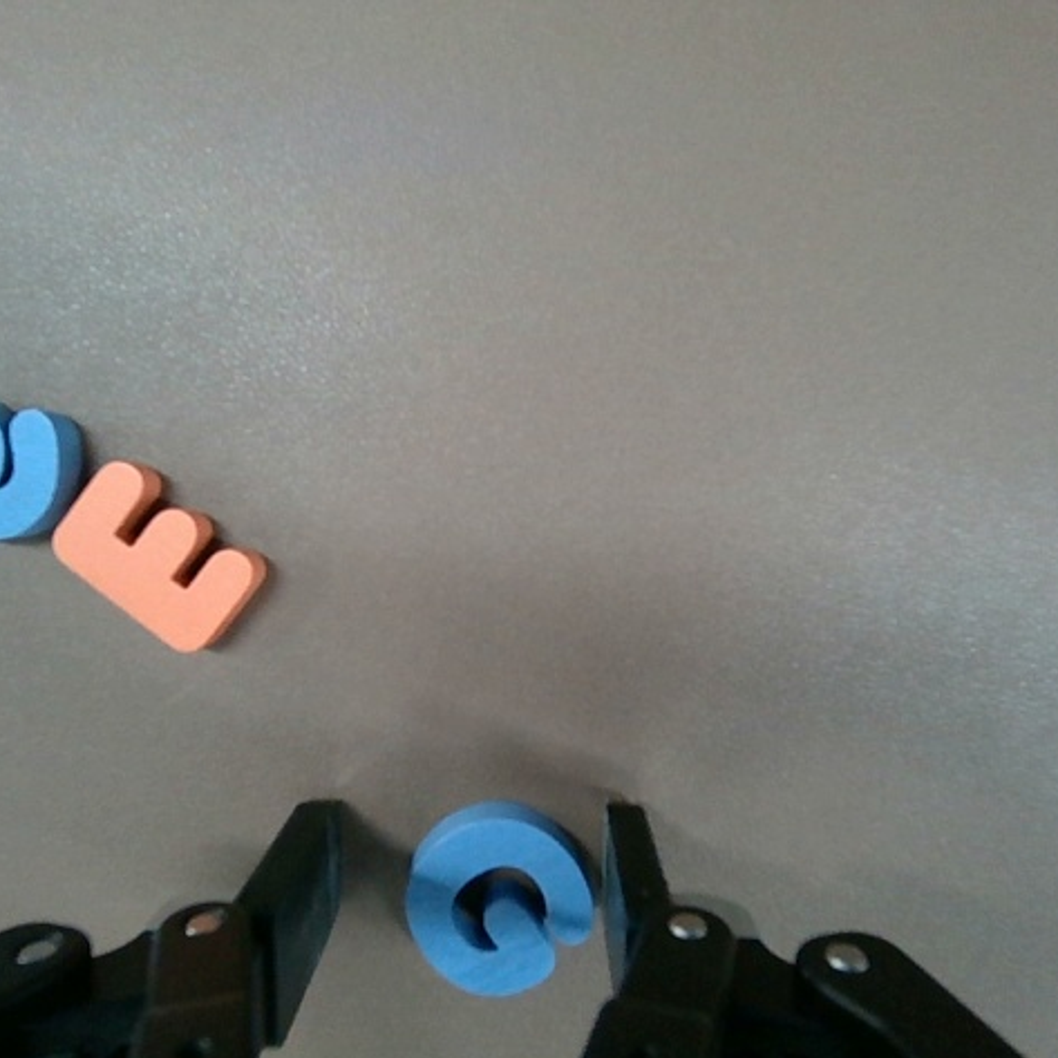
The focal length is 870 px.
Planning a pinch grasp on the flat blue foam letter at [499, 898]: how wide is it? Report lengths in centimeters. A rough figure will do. The real width of the flat blue foam letter at [499, 898] is roughly 3 cm.
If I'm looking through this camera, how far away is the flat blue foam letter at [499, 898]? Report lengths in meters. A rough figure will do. The flat blue foam letter at [499, 898] sits 0.15 m from the camera.
